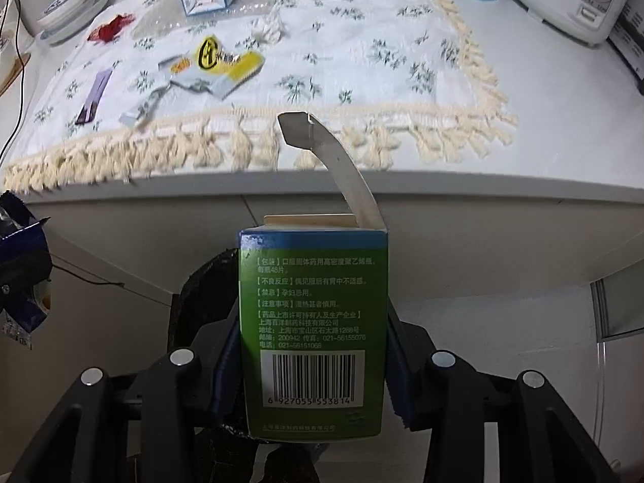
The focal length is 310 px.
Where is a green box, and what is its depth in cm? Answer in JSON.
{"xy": [312, 328], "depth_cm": 9.2}
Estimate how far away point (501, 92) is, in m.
0.275
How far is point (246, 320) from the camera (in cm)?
9.2
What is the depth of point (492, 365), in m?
0.885
